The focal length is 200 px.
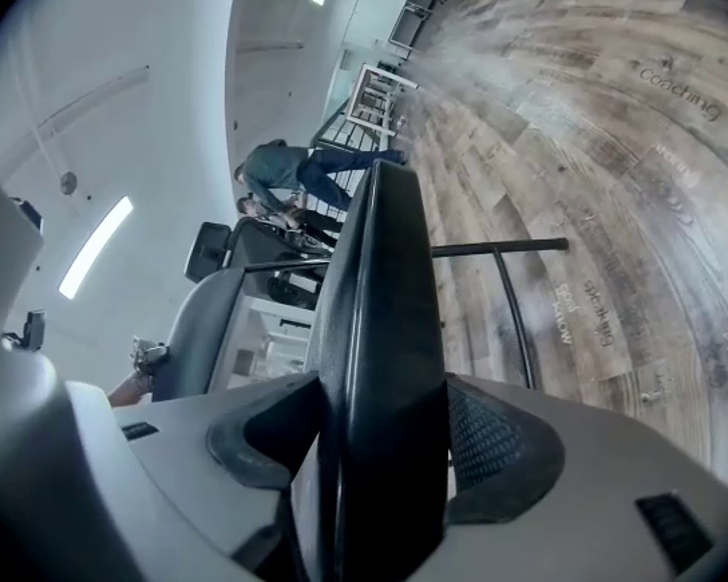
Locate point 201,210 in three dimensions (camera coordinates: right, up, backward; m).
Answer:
(-3.359, 1.570, -3.341)

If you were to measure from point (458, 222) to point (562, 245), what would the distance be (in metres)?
0.389

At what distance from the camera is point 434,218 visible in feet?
2.665

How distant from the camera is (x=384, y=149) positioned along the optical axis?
2.248 m

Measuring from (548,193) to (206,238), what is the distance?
51.69 inches

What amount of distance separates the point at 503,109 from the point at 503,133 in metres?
0.147

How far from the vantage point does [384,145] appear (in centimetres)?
231.6

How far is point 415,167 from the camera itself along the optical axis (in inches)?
47.44

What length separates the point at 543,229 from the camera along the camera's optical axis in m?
0.338

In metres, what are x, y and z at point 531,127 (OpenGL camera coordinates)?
(0.493, 0.475, -0.368)

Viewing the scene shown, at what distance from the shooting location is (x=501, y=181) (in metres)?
0.482

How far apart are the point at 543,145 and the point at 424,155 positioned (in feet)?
3.023

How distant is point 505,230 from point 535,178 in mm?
162

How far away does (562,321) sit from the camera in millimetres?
290

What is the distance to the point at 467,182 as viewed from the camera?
63.8 cm

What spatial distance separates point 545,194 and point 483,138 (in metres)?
0.446

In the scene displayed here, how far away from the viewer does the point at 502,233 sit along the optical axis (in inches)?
17.88

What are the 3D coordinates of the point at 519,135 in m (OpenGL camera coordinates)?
(0.479, 0.474, -0.415)
